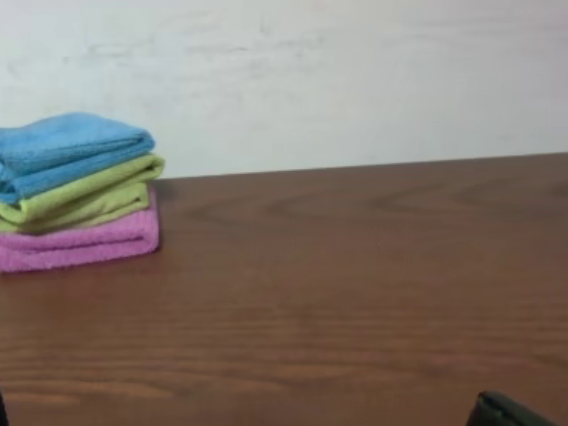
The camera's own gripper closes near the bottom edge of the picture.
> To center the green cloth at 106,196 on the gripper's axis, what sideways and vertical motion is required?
The in-plane displacement from the gripper axis to the green cloth at 106,196 amounts to 12.1 cm left and 10.6 cm down.
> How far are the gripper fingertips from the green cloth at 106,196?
Distance from the claw tips to the green cloth at 106,196 is estimated at 41.2 cm.
